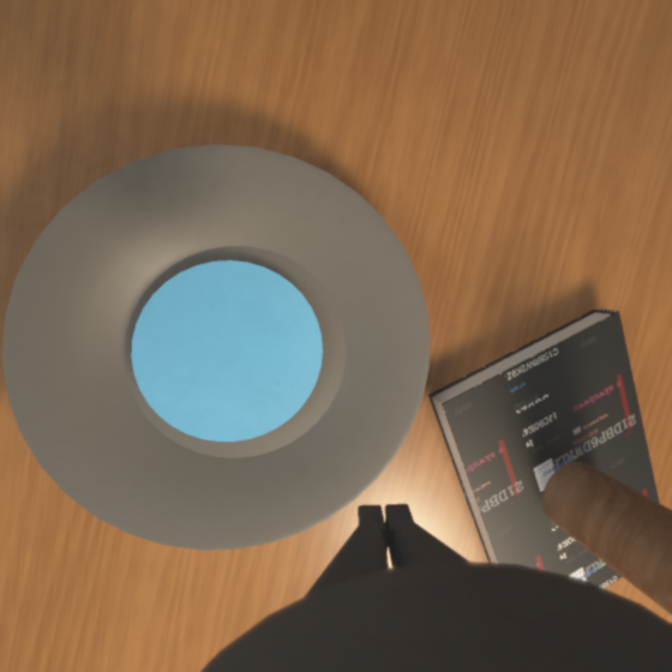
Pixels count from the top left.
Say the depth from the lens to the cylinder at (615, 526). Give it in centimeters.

around 20cm

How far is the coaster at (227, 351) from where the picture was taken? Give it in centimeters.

around 19cm

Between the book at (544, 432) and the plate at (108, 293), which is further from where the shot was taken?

the book

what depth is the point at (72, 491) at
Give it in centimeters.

around 17cm

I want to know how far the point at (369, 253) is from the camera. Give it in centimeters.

around 19cm

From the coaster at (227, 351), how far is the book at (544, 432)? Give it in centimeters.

around 18cm

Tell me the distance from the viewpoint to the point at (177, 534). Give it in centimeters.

around 19cm

